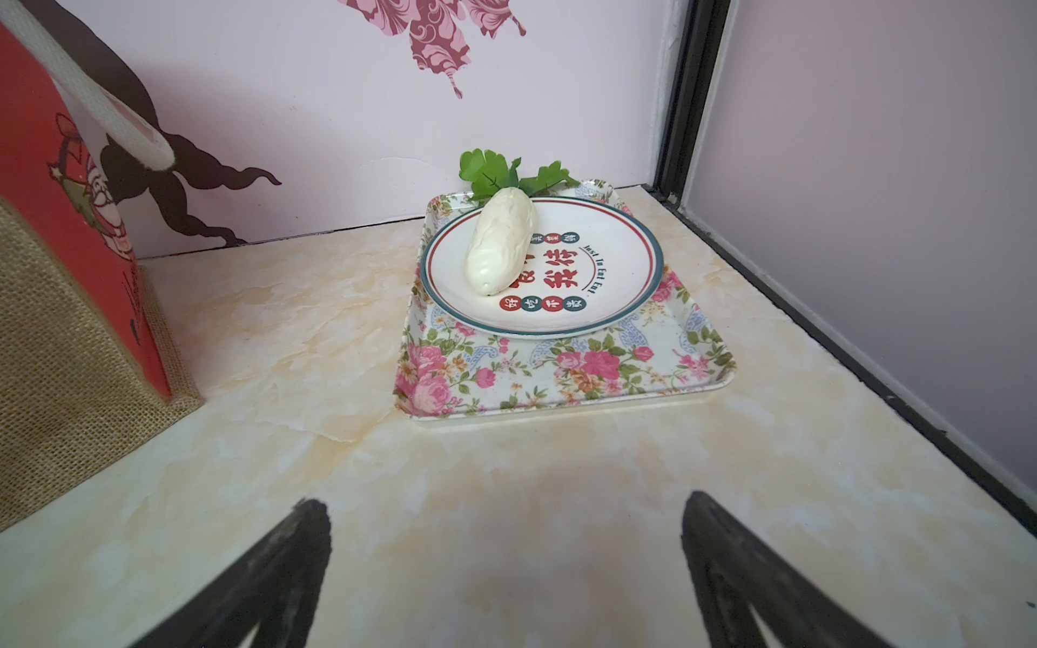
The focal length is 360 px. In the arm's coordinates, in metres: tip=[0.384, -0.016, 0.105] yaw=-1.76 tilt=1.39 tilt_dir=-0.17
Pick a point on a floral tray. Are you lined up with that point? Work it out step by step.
Floral tray: pixel (466, 372)
Where the gripper would land if lowered vertically: (525, 636)
Error right in the image ≈ -0.037 m
Error up in the image ≈ 0.134 m
Image right, in the arm's axes = (cos(yaw), sin(yaw)) = (cos(-1.76), sin(-1.76)) = (-0.188, -0.982)
Image up, in the arm's axes = (-sin(yaw), cos(yaw)) = (0.982, -0.188)
Move = error right × image right + error up × image up = -0.037 × (-0.188, -0.982) + 0.134 × (0.982, -0.188) = (0.139, 0.011) m
Target = tip + move = (0.384, -0.016) + (0.139, 0.011) = (0.523, -0.005) m
Length of the move = √(0.139² + 0.011²) = 0.139 m
Lined up (within 0.02 m)? 0.139 ≥ 0.02, so no
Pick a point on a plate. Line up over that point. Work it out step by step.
Plate: pixel (592, 271)
Where the gripper would land if lowered vertically: (525, 636)
Error right in the image ≈ 0.067 m
Error up in the image ≈ 0.231 m
Image right, in the arm's axes = (cos(yaw), sin(yaw)) = (cos(-1.76), sin(-1.76)) = (-0.188, -0.982)
Image up, in the arm's axes = (-sin(yaw), cos(yaw)) = (0.982, -0.188)
Move = error right × image right + error up × image up = 0.067 × (-0.188, -0.982) + 0.231 × (0.982, -0.188) = (0.214, -0.109) m
Target = tip + move = (0.384, -0.016) + (0.214, -0.109) = (0.598, -0.125) m
Length of the move = √(0.214² + (-0.109)²) = 0.240 m
Lined up before the move (within 0.02 m)? 0.240 ≥ 0.02, so no
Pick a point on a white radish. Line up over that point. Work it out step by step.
White radish: pixel (505, 223)
Where the gripper would land if lowered vertically: (525, 636)
Error right in the image ≈ -0.006 m
Error up in the image ≈ 0.234 m
Image right, in the arm's axes = (cos(yaw), sin(yaw)) = (cos(-1.76), sin(-1.76)) = (-0.188, -0.982)
Image up, in the arm's axes = (-sin(yaw), cos(yaw)) = (0.982, -0.188)
Move = error right × image right + error up × image up = -0.006 × (-0.188, -0.982) + 0.234 × (0.982, -0.188) = (0.231, -0.038) m
Target = tip + move = (0.384, -0.016) + (0.231, -0.038) = (0.615, -0.054) m
Length of the move = √(0.231² + (-0.038)²) = 0.234 m
Lined up before the move (within 0.02 m)? 0.234 ≥ 0.02, so no
